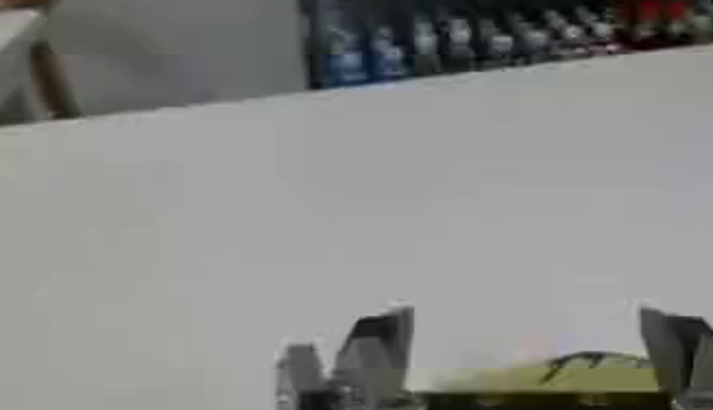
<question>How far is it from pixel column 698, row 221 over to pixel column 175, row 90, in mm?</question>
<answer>Around 1723 mm.</answer>
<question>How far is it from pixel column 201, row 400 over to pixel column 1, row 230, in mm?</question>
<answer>Around 212 mm.</answer>
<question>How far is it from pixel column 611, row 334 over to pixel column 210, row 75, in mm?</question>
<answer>Around 1730 mm.</answer>
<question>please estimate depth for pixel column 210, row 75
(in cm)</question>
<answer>Around 192.4 cm.</answer>
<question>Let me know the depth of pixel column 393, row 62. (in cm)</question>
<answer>Around 135.0 cm.</answer>
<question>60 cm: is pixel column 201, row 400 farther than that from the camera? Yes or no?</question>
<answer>No.</answer>
